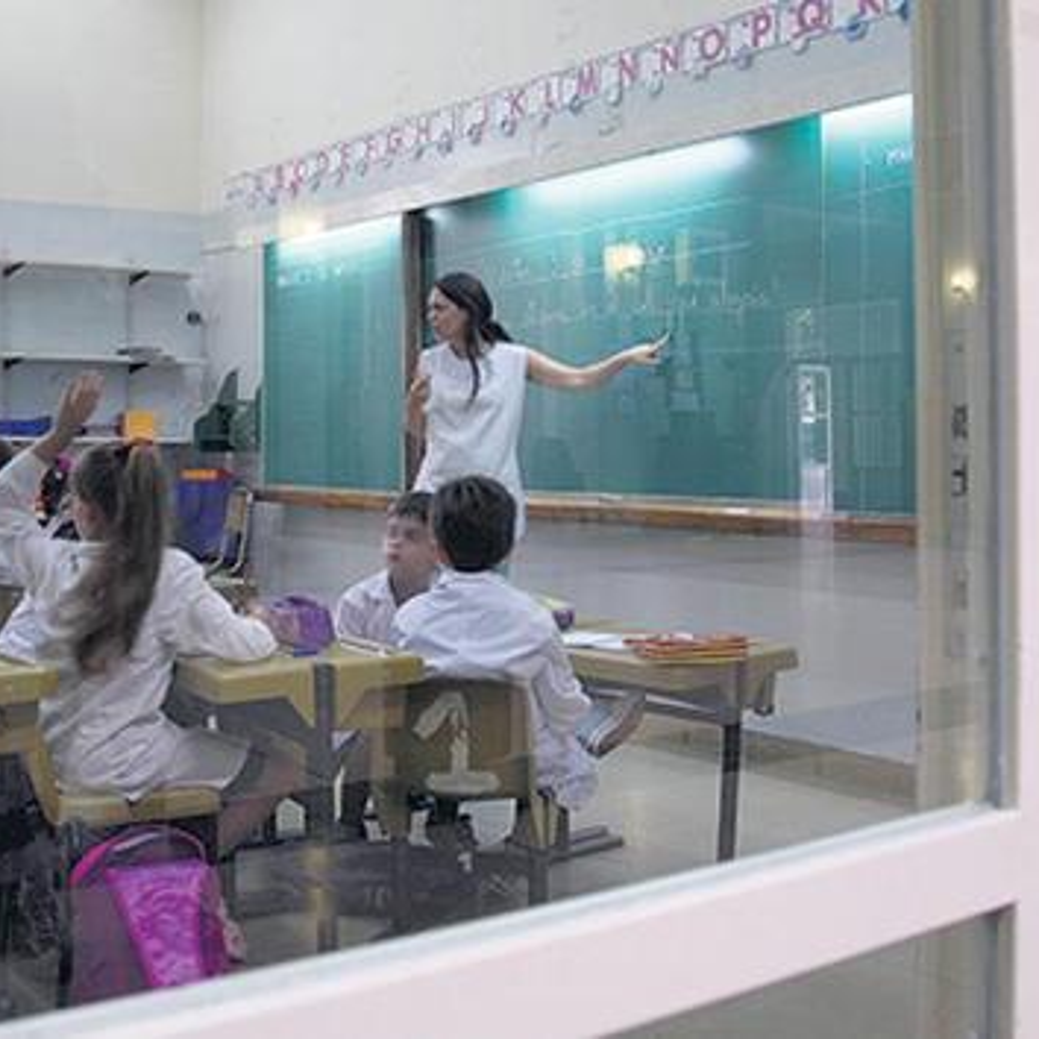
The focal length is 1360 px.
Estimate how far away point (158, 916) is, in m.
1.829
